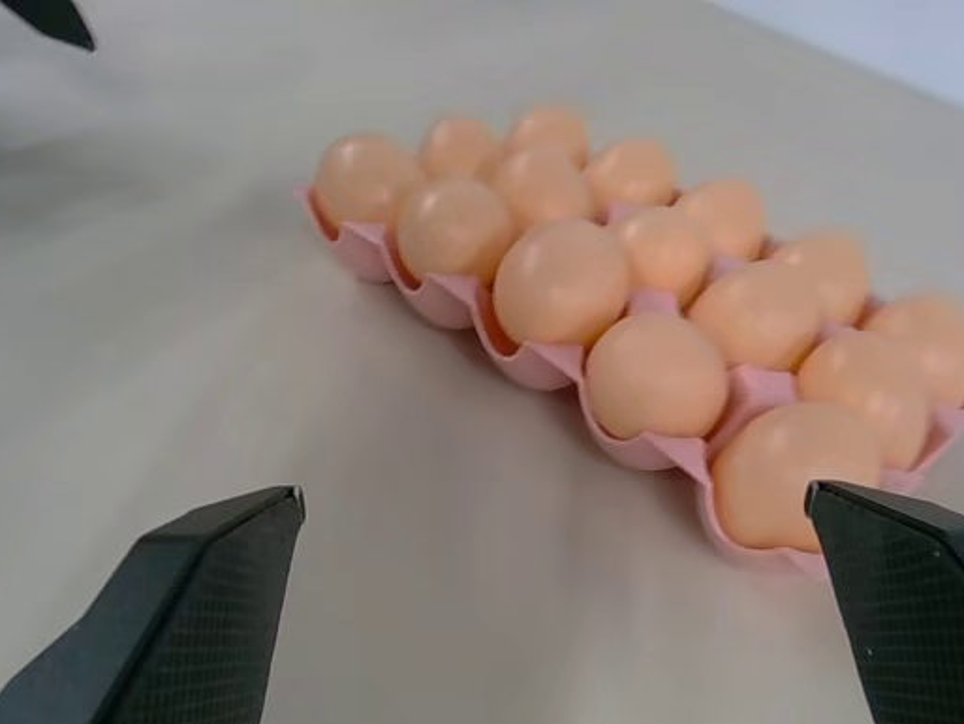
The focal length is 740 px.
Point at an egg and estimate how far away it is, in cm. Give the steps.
Location: (799, 442)
Edges: (732, 539), (857, 414)
Size in the image = sqrt((857 - 732)**2 + (539 - 414)**2) = 177 px
Actual size ~ 4.5 cm
Distance = focal length * actual size / size in the image = 740 * 4.5 / 177 = 18.8 cm
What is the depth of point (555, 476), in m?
0.23
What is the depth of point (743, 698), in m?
0.18
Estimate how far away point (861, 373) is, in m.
0.20
